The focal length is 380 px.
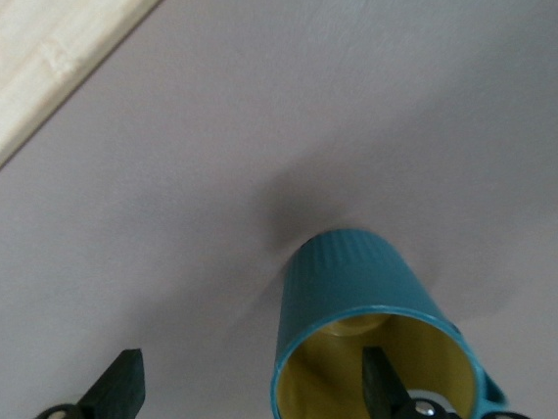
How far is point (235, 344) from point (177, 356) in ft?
0.133

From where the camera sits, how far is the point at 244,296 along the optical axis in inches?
9.21

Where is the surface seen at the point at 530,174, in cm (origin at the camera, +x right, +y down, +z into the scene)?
(14.0, -1.9, 21.0)

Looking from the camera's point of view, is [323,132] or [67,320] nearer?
[323,132]

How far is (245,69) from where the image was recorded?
20.1cm

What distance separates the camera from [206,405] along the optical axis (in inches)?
10.21

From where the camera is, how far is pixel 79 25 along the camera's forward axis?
18.3 cm

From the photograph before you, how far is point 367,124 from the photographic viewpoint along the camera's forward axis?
0.677 ft

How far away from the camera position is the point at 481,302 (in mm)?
233

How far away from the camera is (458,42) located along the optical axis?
19.3 centimetres

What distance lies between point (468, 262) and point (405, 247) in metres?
0.040

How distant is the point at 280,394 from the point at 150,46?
18.0 centimetres

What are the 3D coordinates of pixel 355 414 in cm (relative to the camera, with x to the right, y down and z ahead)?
(3.6, 9.7, 17.7)

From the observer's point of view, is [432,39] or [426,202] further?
[426,202]

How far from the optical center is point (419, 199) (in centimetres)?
21.7

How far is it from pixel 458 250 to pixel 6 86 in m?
0.262

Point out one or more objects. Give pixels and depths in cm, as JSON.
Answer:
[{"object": "cup", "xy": [352, 272], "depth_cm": 16.3}]
